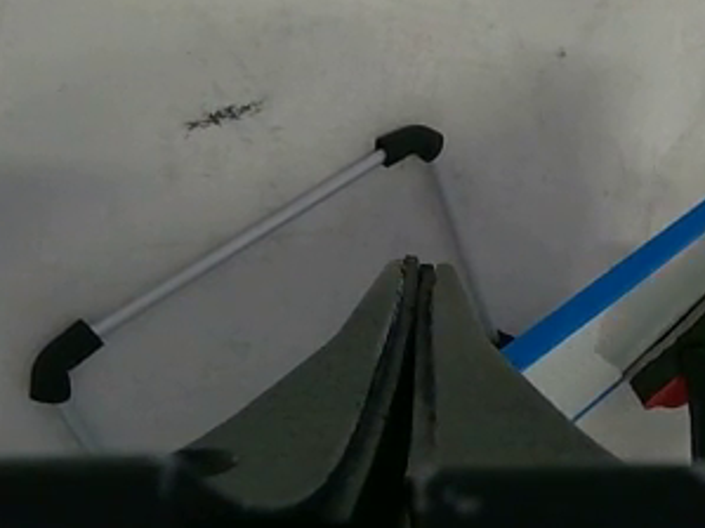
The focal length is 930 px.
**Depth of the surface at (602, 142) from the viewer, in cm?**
Roughly 39 cm from the viewpoint.

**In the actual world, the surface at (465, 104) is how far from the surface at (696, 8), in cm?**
~14 cm

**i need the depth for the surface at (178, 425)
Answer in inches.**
About 13 in.

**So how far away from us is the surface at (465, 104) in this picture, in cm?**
Somewhere near 35 cm.

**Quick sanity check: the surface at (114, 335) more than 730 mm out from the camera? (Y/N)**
N.

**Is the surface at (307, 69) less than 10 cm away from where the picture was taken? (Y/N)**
N.

